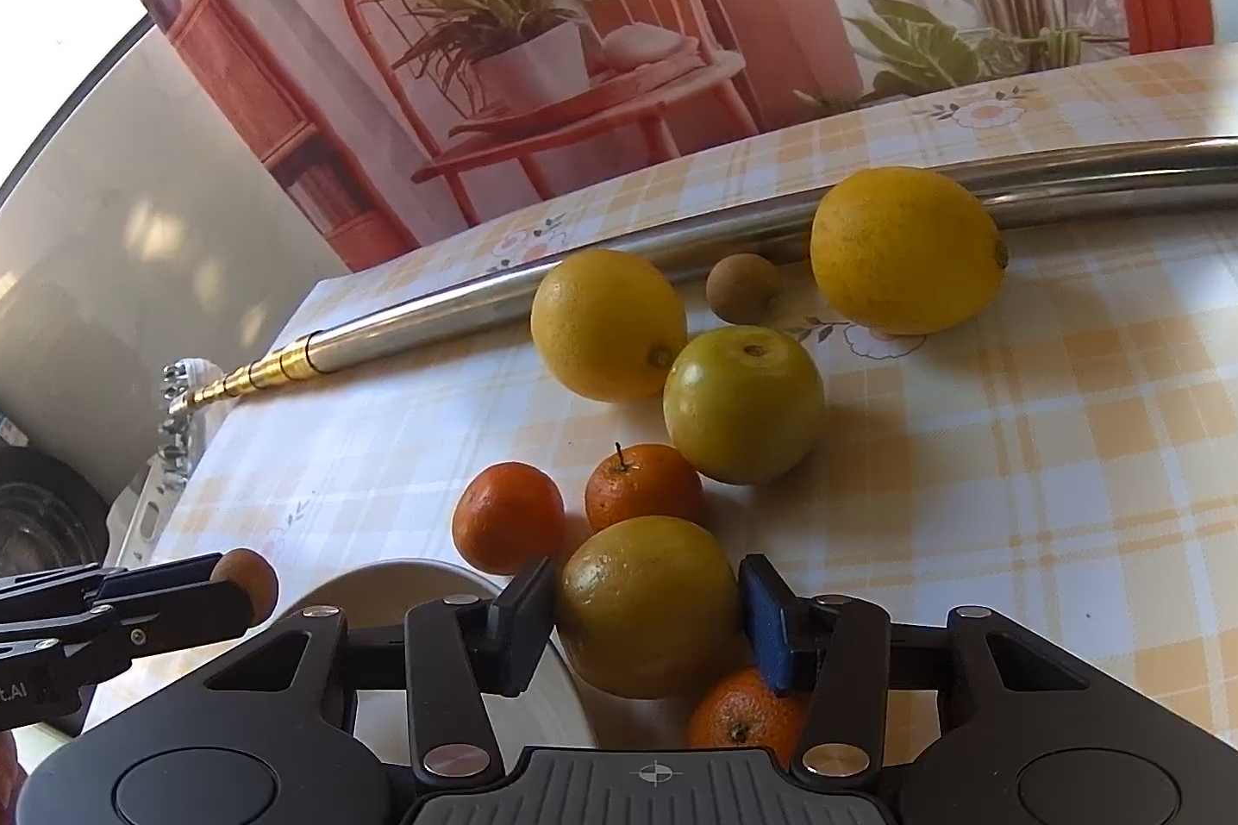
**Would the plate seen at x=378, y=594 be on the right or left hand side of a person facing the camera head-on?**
Right

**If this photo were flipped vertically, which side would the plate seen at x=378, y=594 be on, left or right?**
Left

